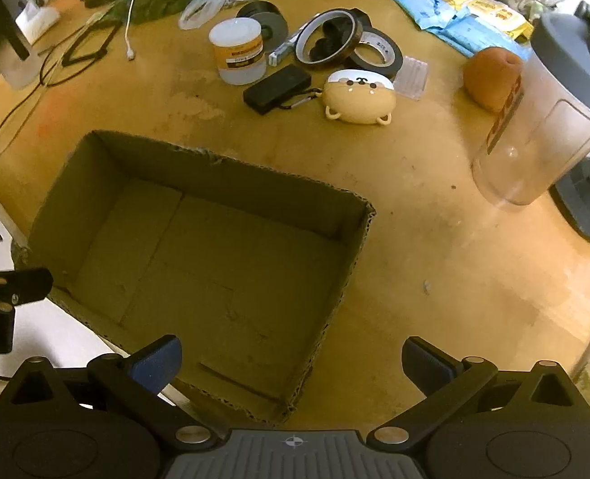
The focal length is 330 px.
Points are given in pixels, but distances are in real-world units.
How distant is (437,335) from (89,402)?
23.5 cm

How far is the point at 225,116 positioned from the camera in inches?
12.76

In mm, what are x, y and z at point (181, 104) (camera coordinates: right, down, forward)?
(-123, -149, 336)

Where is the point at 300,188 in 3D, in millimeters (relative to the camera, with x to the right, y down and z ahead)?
(3, -33, 213)

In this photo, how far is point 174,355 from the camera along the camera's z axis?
0.361ft

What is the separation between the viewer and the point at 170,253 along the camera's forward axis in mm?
264

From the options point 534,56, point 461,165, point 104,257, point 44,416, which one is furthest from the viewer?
point 461,165

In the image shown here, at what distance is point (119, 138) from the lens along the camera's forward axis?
0.755 feet

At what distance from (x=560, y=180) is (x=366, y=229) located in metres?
0.25

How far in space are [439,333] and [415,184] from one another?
131mm

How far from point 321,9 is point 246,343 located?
0.45m

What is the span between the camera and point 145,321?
243mm

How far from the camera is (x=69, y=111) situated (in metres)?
0.35

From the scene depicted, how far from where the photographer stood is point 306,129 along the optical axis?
0.31 metres

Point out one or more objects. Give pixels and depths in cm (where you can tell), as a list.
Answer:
- orange label (240, 51): 29.7 cm
- open cardboard box (358, 232)
- orange ball (491, 77): 28.1 cm
- grey lid (573, 60)
- black rectangular block (278, 88): 31.6 cm
- cream bear-shaped case (360, 95): 28.0 cm

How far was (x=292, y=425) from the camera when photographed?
0.708ft

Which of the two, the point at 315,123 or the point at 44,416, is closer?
the point at 44,416

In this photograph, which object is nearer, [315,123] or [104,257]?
[104,257]
